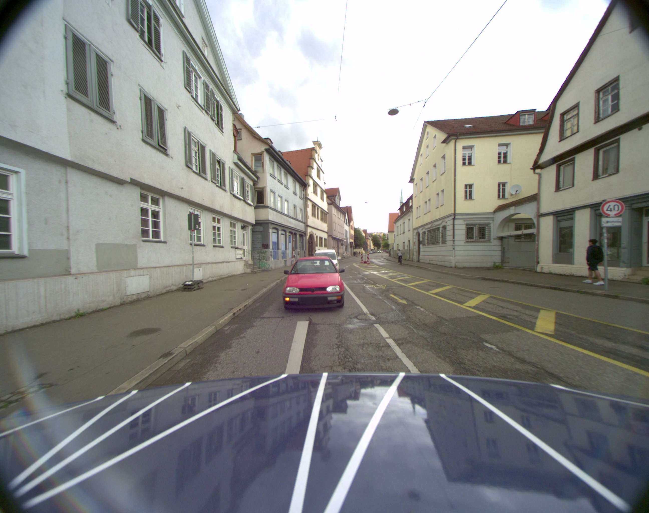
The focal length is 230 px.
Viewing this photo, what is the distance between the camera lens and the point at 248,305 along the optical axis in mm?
7065

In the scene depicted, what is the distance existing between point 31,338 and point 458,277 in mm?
16552

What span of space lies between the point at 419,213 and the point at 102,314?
2922 cm

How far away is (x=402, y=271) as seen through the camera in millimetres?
17346

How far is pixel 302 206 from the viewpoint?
26.4 m

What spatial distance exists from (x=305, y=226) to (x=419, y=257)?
15244 millimetres

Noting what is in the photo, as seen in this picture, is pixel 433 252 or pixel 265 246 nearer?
pixel 265 246

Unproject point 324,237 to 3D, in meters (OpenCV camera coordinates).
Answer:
(-0.18, -3.31, 35.30)

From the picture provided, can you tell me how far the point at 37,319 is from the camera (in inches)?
176

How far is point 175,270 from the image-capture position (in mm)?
8565

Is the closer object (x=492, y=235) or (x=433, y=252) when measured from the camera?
(x=492, y=235)

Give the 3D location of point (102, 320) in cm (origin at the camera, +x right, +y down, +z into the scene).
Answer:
(-530, 146, 541)

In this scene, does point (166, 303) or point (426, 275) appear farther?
point (426, 275)

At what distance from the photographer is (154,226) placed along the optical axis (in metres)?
8.10

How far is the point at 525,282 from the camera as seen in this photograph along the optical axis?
10832mm

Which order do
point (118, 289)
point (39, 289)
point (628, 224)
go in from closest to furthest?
point (39, 289) → point (118, 289) → point (628, 224)

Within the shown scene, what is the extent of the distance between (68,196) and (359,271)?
614 inches

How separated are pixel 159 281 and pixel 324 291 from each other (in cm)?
600

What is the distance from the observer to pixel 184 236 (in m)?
9.30

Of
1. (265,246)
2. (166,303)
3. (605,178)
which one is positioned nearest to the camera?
(166,303)

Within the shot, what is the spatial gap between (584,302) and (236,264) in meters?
15.3

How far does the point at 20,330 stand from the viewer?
13.9ft

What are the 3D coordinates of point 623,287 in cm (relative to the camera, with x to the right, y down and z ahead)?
(1156, 111, 886)
